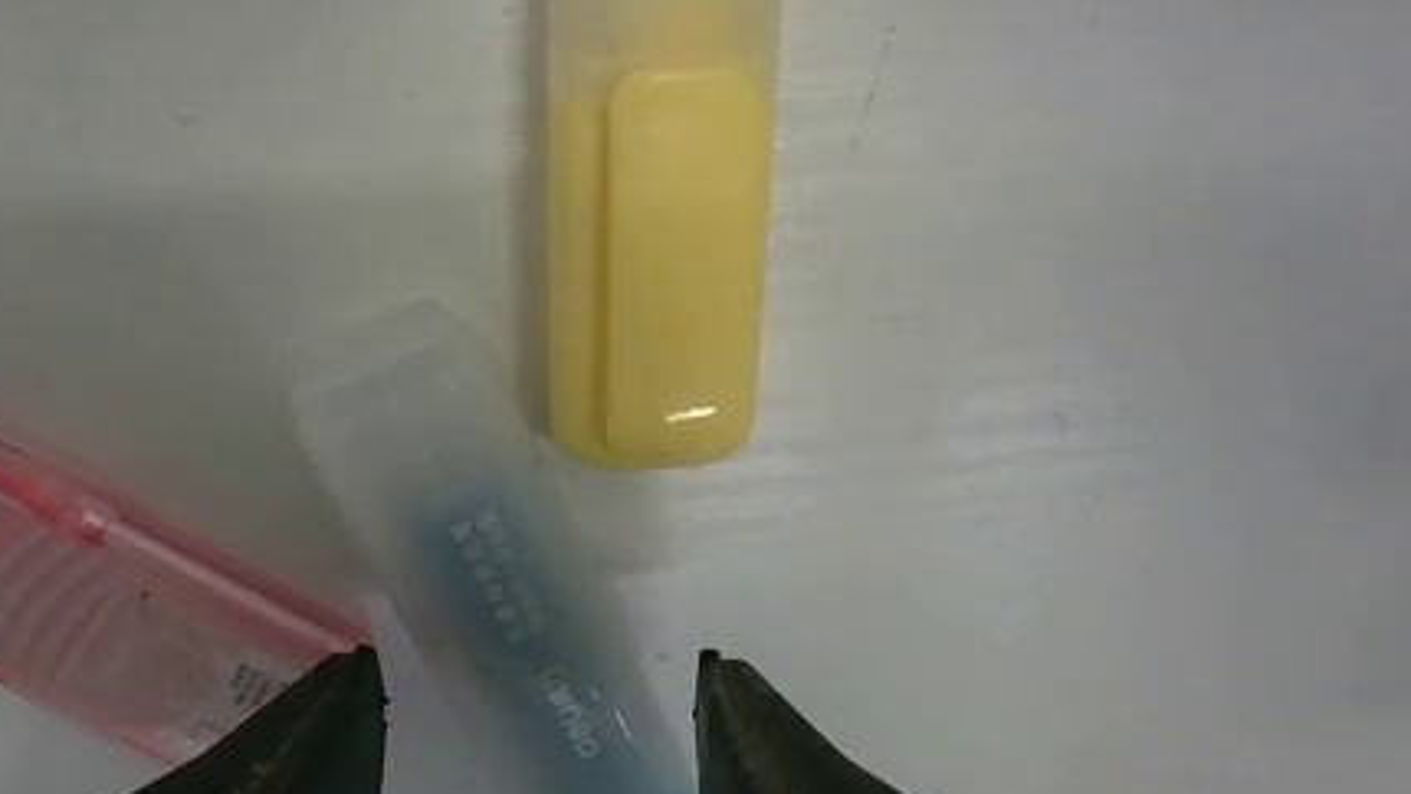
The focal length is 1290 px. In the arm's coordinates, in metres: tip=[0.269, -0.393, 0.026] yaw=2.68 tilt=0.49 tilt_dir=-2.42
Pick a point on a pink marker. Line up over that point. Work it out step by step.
Pink marker: at (37, 579)
Spot straight below the gripper: (529, 673)
Offset right in the image ≈ -0.053 m
Offset up in the image ≈ 0.017 m
Image right, in the arm's axes = (cos(yaw), sin(yaw)) = (cos(2.68), sin(2.68)) = (-0.895, 0.445)
Image up, in the arm's axes = (-sin(yaw), cos(yaw)) = (-0.445, -0.895)
Move = offset right × image right + offset up × image up = -0.053 × (-0.895, 0.445) + 0.017 × (-0.445, -0.895) = (0.040, -0.039) m
New position = tip + move = (0.269, -0.393) + (0.040, -0.039) = (0.309, -0.432) m
Length of the move = √(0.040² + (-0.039)²) = 0.056 m
Lined up already (within 0.02 m)? 0.056 ≥ 0.02, so no
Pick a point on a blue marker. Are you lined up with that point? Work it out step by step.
Blue marker: at (418, 438)
Spot straight below the gripper: (529, 673)
Offset right in the image ≈ -0.012 m
Offset up in the image ≈ 0.028 m
Image right, in the arm's axes = (cos(yaw), sin(yaw)) = (cos(2.68), sin(2.68)) = (-0.895, 0.445)
Image up, in the arm's axes = (-sin(yaw), cos(yaw)) = (-0.445, -0.895)
Move = offset right × image right + offset up × image up = -0.012 × (-0.895, 0.445) + 0.028 × (-0.445, -0.895) = (-0.002, -0.030) m
New position = tip + move = (0.269, -0.393) + (-0.002, -0.030) = (0.267, -0.423) m
Length of the move = √((-0.002)² + (-0.030)²) = 0.030 m
Lined up (within 0.02 m)? 0.030 ≥ 0.02, so no
